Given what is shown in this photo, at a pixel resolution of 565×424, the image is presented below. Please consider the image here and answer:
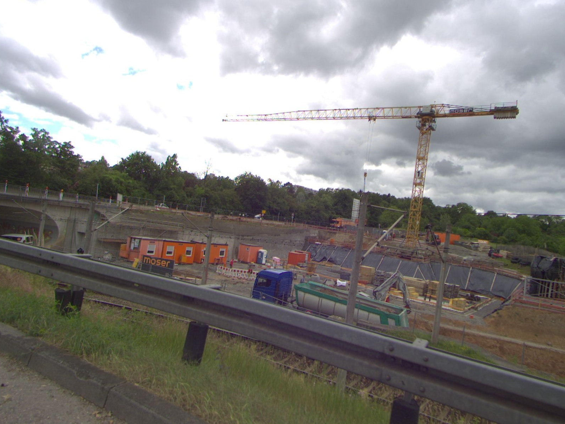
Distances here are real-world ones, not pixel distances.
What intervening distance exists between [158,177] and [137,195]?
6.13 metres

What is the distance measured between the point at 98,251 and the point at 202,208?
37.0 metres

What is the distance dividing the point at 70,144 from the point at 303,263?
146ft

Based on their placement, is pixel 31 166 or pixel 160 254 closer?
pixel 160 254

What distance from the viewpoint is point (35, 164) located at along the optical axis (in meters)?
53.8

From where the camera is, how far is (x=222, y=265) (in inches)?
2000

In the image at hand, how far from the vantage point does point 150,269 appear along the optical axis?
30.2m

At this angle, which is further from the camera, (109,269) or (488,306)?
(488,306)

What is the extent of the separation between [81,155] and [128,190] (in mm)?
9410

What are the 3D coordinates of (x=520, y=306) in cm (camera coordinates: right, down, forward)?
(2428, 922, 3434)

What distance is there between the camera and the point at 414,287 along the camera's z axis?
47597mm

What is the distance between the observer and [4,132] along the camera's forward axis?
169 ft

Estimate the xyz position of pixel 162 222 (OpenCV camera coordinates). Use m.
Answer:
(-18.45, 1.64, 54.42)

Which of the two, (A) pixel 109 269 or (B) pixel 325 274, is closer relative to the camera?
(A) pixel 109 269

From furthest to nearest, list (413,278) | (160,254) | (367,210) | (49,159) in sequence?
(49,159) → (413,278) → (160,254) → (367,210)

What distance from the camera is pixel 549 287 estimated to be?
4029 centimetres

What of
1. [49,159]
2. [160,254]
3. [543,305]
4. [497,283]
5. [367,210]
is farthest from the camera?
[49,159]

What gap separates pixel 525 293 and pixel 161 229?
4612cm

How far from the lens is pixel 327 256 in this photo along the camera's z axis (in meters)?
72.2

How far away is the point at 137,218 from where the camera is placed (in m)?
44.8

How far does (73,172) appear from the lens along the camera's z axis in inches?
2359

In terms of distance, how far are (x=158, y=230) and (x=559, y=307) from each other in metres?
47.6

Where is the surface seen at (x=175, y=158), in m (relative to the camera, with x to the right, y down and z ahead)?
(-24.27, -11.69, 80.56)
